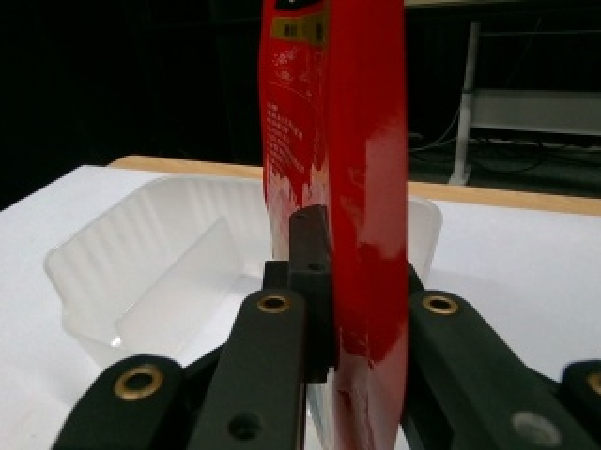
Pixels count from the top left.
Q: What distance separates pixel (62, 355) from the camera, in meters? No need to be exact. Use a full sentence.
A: Pixel (62, 355) is at a depth of 0.31 meters.
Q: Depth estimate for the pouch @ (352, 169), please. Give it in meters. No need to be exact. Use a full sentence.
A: From the lens, the pouch @ (352, 169) is about 0.06 meters away.
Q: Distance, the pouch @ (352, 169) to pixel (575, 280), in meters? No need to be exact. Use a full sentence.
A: The estimated distance from pixel (575, 280) to the pouch @ (352, 169) is 0.32 meters.
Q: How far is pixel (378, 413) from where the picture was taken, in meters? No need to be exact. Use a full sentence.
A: Along the camera's viewing axis, pixel (378, 413) is 0.07 meters out.
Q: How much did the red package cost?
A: I can't tell from the photo.
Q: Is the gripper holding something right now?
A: Yes, it has something pinched between its jaws.
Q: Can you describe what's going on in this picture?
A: A black gripper is holding a shiny red and white package upright over a white tabletop. Behind it sits a translucent plastic tray with a divider, and the background is dark with a pale metal frame and some cables on the right.
